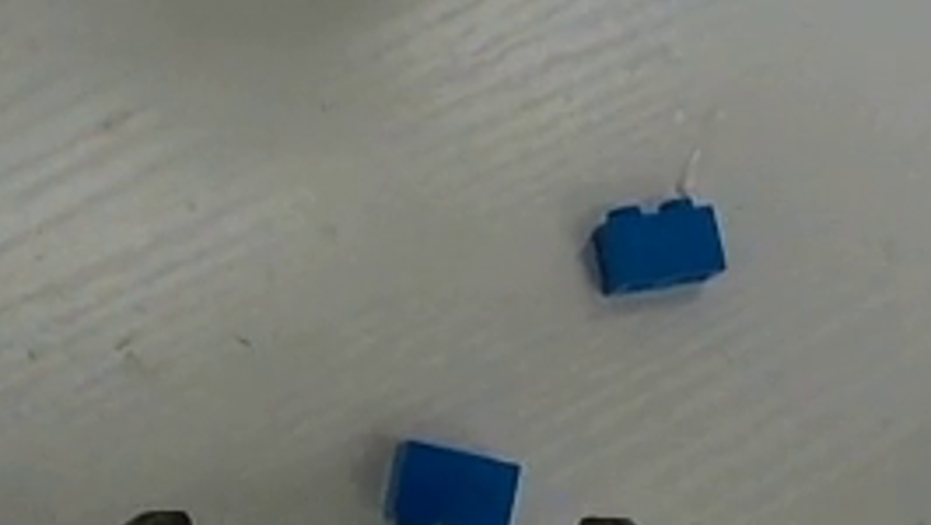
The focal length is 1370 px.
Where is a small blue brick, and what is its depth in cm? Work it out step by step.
Pixel: (442, 491)
Opposite edges: (390, 481), (513, 507)
Size in the image = sqrt((513 - 390)**2 + (507 - 481)**2) = 126 px
Actual size ~ 1.6 cm
Depth = focal length * actual size / size in the image = 1370 * 1.6 / 126 = 17.4 cm
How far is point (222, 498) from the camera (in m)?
0.179
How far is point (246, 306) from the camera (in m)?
0.183
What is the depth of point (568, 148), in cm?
19.5
